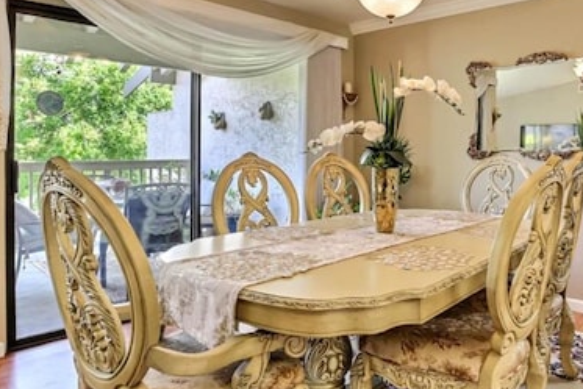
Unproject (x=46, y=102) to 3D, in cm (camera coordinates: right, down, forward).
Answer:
(-149, -58, 323)

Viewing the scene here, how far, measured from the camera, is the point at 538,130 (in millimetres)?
3427

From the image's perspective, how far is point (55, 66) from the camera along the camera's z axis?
10.7ft

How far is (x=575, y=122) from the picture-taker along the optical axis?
3.21 metres

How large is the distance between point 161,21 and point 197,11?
317mm

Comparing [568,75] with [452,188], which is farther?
[452,188]

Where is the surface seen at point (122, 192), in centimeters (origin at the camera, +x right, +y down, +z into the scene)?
(-115, -3, 361)

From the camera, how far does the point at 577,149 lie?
10.6 feet

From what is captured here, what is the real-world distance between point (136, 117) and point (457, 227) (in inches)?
94.4

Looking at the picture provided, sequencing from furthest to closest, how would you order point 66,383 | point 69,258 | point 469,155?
point 469,155 → point 66,383 → point 69,258

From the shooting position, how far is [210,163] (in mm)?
4107

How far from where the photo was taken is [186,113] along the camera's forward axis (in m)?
3.86

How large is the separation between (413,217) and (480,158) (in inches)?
58.2

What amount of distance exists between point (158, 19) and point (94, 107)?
0.73 meters

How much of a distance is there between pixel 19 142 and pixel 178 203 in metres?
1.13

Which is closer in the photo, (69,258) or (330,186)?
(69,258)

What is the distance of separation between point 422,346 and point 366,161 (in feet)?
2.58

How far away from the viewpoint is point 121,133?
354 cm

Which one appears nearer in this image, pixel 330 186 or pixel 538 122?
pixel 330 186

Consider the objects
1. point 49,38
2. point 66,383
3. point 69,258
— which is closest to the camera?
point 69,258

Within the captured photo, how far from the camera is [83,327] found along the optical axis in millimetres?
1388

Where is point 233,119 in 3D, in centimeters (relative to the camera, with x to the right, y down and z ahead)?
(-48, -65, 428)

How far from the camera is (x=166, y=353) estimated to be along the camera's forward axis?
1253 millimetres
